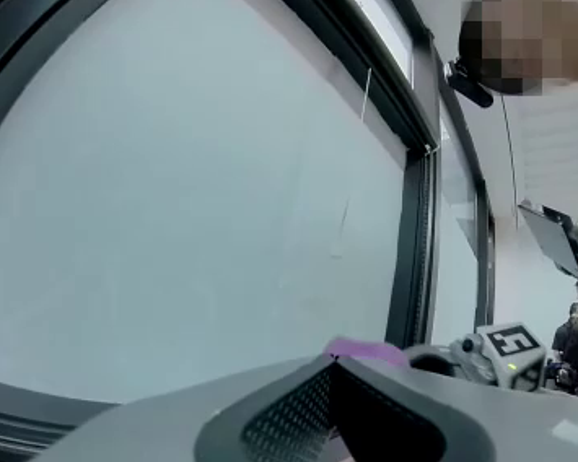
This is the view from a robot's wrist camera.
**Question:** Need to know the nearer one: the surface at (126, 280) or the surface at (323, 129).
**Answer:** surface at (126, 280)

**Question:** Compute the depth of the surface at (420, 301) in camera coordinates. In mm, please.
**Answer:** 590

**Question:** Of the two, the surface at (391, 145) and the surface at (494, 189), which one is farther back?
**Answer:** surface at (494, 189)

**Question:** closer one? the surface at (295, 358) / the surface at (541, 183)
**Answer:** surface at (295, 358)

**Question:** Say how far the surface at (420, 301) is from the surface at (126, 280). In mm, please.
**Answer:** 649

